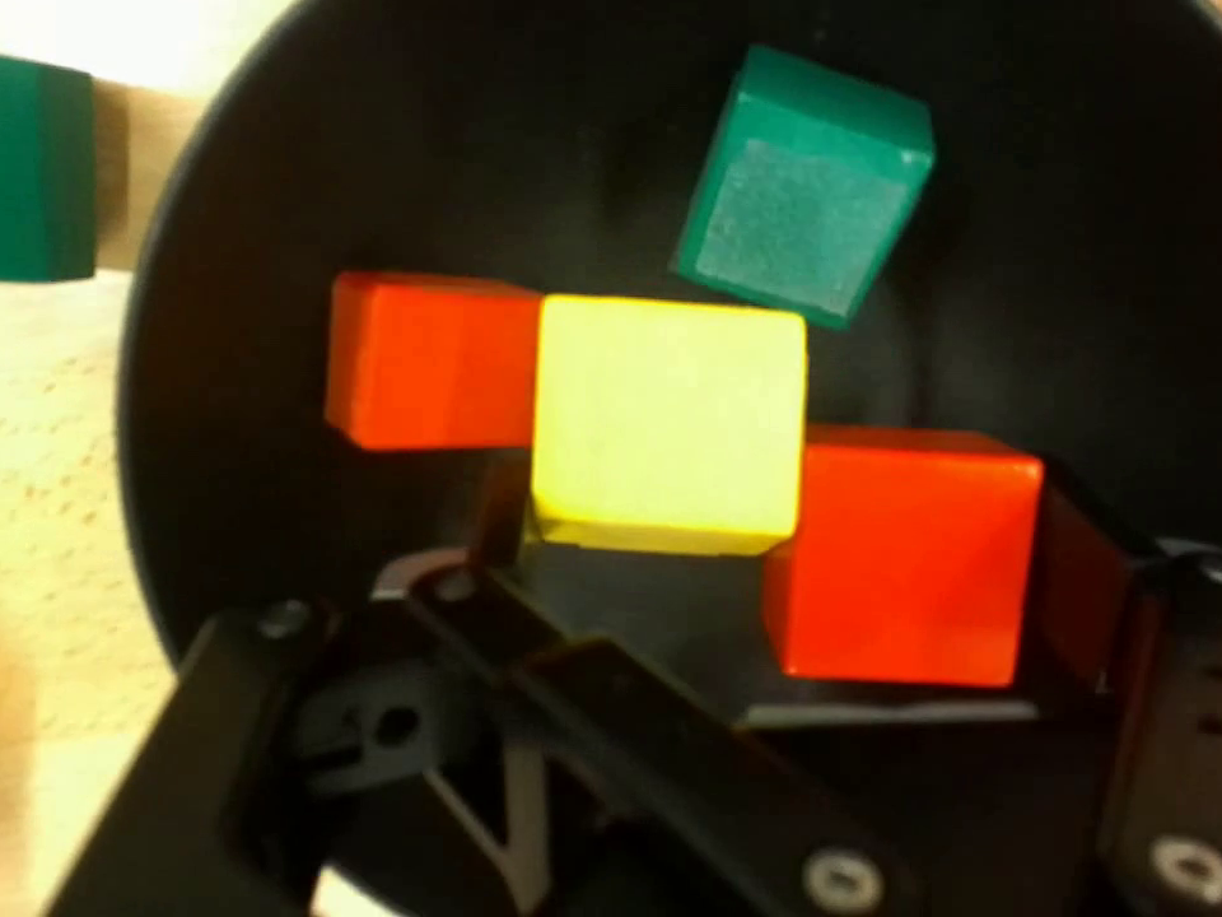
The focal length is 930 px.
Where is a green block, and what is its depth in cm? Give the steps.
Pixel: (812, 192)
Edge pixels: (708, 155), (903, 225)
Apparent span = √((903 - 708)² + (225 - 155)²) = 207 px
True span ≈ 3.3 cm
Depth = focal length × true span / apparent span = 930 × 3.3 / 207 = 14.8 cm
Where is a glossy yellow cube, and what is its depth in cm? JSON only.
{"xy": [667, 419], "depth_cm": 14.0}
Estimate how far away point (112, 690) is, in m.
0.219
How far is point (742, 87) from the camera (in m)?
0.143
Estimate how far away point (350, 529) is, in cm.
17.6
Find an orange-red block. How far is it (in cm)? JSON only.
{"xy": [437, 364], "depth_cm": 15.2}
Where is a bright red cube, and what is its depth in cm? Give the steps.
Pixel: (910, 561)
Edge pixels: (789, 544), (1028, 577)
Apparent span = √((1028 - 789)² + (577 - 544)²) = 241 px
True span ≈ 3.8 cm
Depth = focal length × true span / apparent span = 930 × 3.8 / 241 = 14.7 cm
